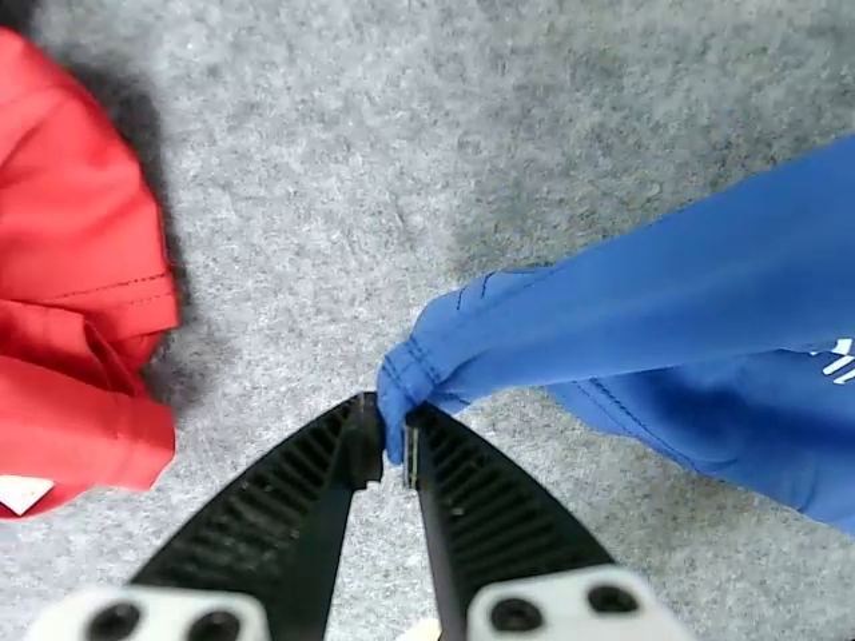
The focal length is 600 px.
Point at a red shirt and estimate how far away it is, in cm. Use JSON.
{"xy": [74, 307], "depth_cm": 18.4}
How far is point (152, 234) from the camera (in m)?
0.184
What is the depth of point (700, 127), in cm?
18.0
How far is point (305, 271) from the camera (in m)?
0.198
